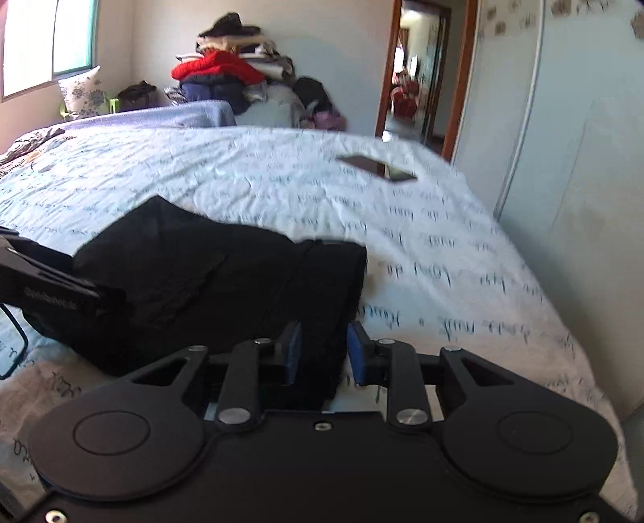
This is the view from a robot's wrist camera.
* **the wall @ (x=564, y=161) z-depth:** 0.520 m
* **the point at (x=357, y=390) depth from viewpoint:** 0.175 m
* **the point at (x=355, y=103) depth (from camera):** 2.391 m
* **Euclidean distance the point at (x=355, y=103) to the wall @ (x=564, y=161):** 2.216 m
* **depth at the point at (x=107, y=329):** 0.168 m
